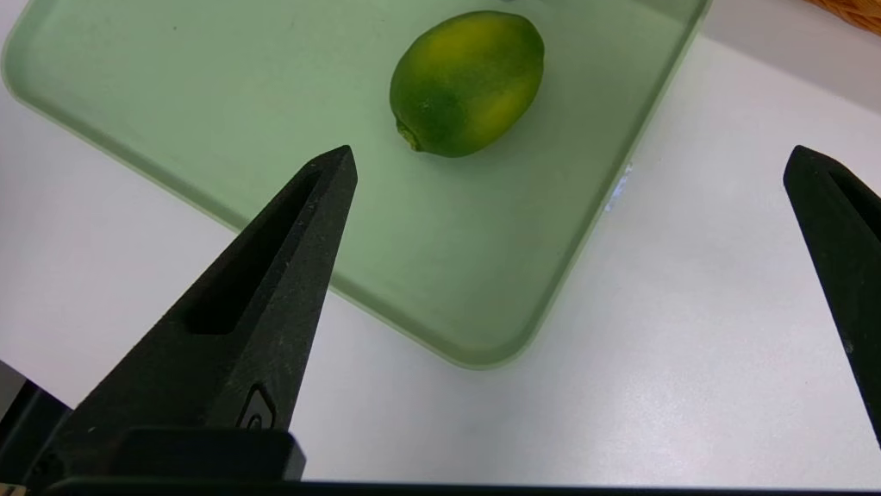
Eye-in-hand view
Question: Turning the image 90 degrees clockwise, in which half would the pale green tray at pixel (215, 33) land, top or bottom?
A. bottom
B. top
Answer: B

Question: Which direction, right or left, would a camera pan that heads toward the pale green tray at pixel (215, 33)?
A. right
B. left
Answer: B

